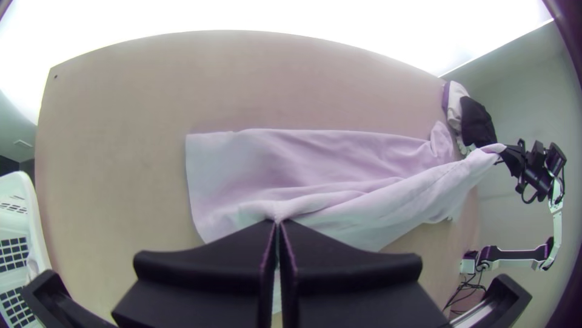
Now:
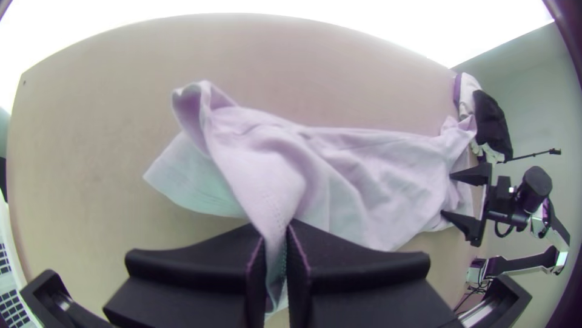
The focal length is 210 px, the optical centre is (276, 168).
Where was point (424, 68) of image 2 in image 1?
[414, 79]
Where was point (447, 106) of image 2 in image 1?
[437, 111]
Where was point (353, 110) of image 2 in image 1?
[354, 116]
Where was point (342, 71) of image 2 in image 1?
[344, 85]
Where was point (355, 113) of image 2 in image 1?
[356, 119]
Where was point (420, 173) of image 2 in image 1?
[410, 168]
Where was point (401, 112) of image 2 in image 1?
[393, 118]
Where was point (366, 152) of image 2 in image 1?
[365, 149]
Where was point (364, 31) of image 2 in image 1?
[362, 49]
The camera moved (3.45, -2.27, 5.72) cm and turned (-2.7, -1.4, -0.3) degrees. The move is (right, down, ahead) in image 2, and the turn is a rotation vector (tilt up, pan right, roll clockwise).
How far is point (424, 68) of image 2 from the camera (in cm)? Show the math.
Match in image 1: (414, 79)
Lens distortion: too large to triangulate
Depth by eye ~ 37.7 cm
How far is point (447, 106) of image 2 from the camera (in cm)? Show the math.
Match in image 1: (437, 111)
Lens distortion: too large to triangulate
Depth by eye ~ 39.8 cm
